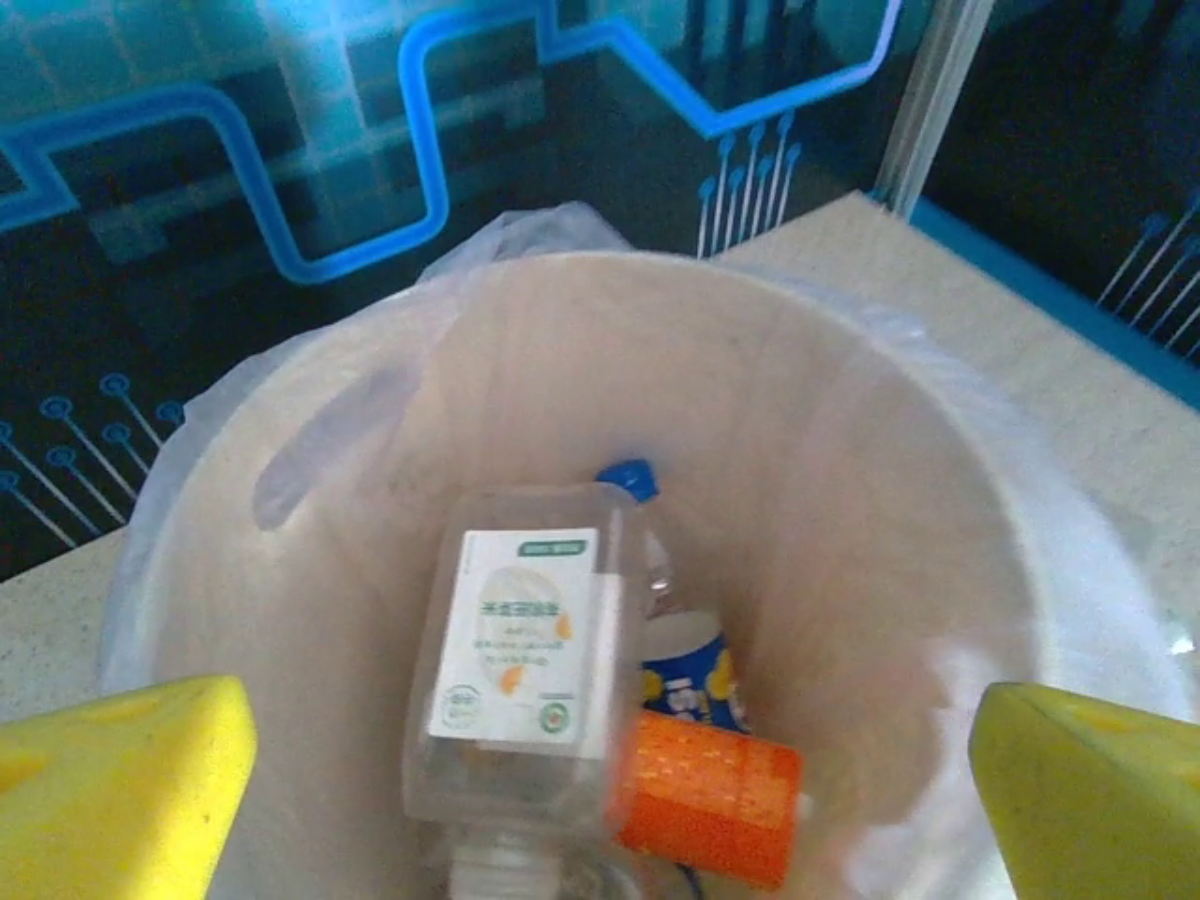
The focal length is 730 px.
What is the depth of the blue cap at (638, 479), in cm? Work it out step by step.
True span ≈ 2.6 cm
Edges: (612, 466), (657, 488)
Span in the image = √((657 - 612)² + (488 - 466)²) = 50 px
Distance = focal length × true span / span in the image = 730 × 2.6 / 50 = 38.0 cm
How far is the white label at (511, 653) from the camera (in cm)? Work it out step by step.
True span ≈ 8.4 cm
Edges: (504, 741), (523, 531)
Span in the image = √((523 - 504)² + (741 - 531)²) = 211 px
Distance = focal length × true span / span in the image = 730 × 8.4 / 211 = 29.1 cm
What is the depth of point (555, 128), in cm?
55.7
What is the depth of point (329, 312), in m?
0.549
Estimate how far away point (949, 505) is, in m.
0.241
